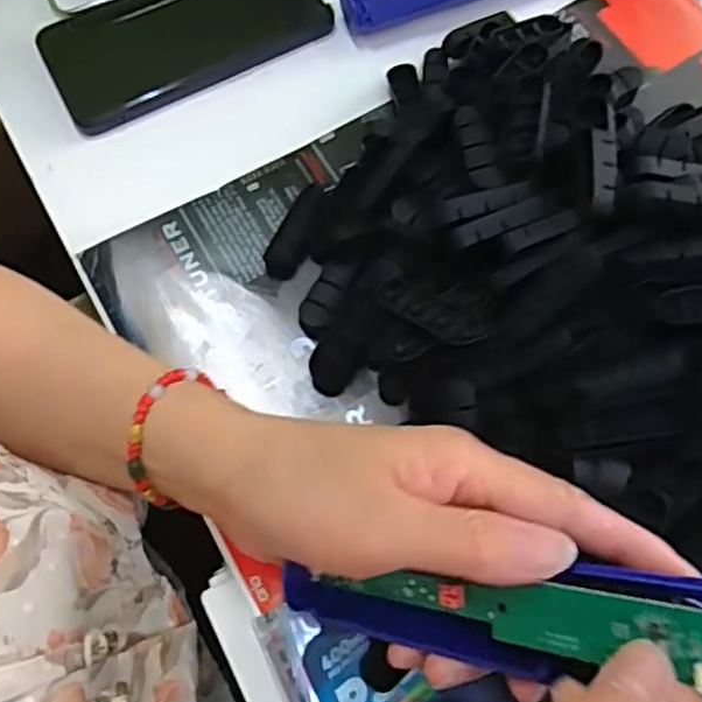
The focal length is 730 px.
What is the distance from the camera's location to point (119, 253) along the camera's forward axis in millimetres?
364

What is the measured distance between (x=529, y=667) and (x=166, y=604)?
0.506 feet

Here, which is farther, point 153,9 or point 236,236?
point 153,9

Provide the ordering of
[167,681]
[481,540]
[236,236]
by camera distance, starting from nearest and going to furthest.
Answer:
[481,540] < [167,681] < [236,236]

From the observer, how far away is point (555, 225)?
0.308 metres

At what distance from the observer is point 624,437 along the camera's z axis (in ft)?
0.950

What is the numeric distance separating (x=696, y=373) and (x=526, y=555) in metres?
0.115

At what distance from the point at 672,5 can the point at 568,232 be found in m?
0.202

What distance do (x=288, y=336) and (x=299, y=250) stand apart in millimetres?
42

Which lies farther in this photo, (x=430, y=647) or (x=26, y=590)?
(x=430, y=647)

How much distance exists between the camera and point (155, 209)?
375 millimetres

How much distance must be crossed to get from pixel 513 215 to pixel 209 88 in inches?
7.74

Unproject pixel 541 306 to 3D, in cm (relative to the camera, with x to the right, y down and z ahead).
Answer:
(8.0, -1.9, 30.7)

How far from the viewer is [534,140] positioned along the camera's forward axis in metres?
0.319

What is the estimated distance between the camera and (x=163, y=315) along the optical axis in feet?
1.166

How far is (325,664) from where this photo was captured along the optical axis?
1.001ft

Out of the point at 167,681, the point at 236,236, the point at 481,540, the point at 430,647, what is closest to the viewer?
the point at 481,540

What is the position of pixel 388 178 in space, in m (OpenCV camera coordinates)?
(0.018, -0.081, 0.337)

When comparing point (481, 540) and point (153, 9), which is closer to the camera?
point (481, 540)

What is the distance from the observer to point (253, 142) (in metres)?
0.391

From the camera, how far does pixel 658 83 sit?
39.7cm

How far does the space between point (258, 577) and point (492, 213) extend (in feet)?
0.601

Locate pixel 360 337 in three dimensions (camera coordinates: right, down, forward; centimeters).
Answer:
(0.5, -0.7, 33.5)
